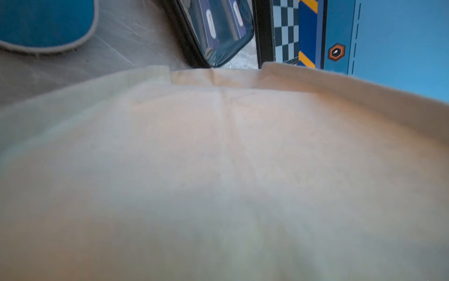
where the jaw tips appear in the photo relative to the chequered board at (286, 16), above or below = below
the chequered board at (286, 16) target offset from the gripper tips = right: 6.1 inches; up: 6.3 inches; forward: 15.2 inches
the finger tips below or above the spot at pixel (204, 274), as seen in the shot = above
